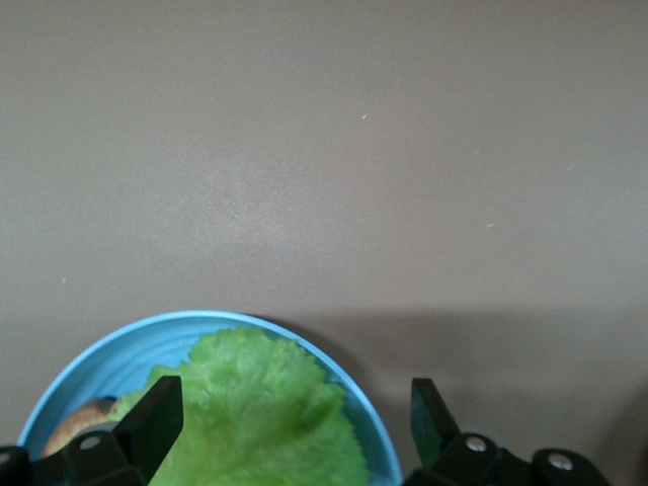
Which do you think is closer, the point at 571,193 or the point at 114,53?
the point at 571,193

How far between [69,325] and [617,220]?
31.5 centimetres

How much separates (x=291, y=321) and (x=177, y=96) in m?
0.150

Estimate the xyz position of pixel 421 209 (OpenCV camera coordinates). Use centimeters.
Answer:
(5.3, -2.0, 22.0)

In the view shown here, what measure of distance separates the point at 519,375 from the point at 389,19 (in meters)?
0.215

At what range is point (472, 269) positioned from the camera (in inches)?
8.47

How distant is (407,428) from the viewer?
0.211 metres

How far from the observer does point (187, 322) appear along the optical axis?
19.8 cm

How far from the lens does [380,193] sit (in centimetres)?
22.2

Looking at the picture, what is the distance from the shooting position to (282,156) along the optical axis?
0.745 feet

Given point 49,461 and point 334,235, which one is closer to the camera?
point 49,461

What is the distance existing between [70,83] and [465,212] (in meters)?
0.250

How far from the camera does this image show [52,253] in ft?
0.757

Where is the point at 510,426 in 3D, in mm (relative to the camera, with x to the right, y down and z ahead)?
(98, 97, 207)

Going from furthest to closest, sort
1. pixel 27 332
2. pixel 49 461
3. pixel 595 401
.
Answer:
pixel 27 332
pixel 595 401
pixel 49 461

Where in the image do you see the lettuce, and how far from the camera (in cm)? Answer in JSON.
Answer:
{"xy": [268, 415], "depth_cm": 18.4}

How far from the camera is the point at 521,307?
0.695 feet

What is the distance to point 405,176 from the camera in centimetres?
22.2
